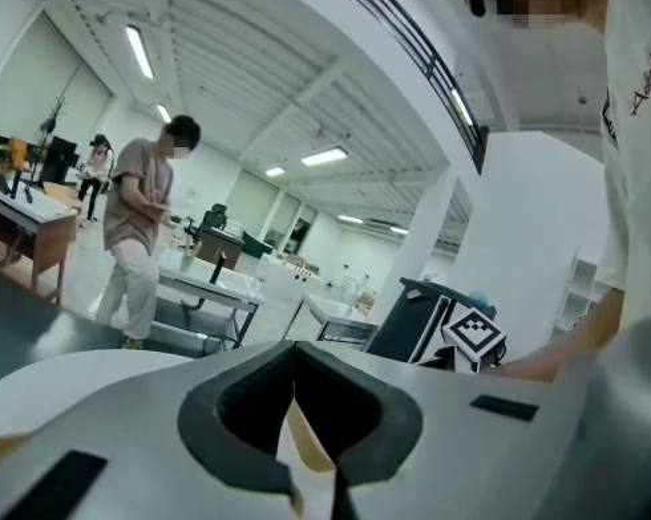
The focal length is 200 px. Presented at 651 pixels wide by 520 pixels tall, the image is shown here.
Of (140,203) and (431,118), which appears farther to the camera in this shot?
(431,118)

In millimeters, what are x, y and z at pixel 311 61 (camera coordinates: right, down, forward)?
(-56, -1948, 1447)

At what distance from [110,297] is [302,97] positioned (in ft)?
8.478

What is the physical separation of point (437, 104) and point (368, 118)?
0.815 meters

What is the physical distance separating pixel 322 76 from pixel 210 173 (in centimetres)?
427.9

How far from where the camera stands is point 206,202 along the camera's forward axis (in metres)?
4.601

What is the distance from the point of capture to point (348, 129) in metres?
2.446

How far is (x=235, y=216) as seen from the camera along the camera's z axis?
4.976m

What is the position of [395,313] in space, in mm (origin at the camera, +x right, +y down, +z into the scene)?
(520, 399, 1476)

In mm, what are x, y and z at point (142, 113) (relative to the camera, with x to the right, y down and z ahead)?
(-4374, -3607, 2911)

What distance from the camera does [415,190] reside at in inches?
131.53

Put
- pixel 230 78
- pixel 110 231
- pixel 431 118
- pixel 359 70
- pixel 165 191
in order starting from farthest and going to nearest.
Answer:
pixel 230 78 > pixel 431 118 > pixel 359 70 > pixel 165 191 > pixel 110 231

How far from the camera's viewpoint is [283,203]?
5.231 meters

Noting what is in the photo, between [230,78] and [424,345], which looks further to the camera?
[230,78]

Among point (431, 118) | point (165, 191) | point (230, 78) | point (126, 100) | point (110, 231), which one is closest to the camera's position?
point (110, 231)

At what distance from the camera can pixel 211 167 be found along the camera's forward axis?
4408 mm

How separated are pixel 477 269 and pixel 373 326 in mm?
1559

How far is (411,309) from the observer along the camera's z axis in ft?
4.549

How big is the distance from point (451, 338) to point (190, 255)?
45.87 inches

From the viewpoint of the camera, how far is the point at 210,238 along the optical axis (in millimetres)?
2891

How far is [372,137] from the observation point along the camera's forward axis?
7.949ft

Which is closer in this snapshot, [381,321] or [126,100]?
[381,321]

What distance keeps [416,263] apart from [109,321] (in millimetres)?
2580
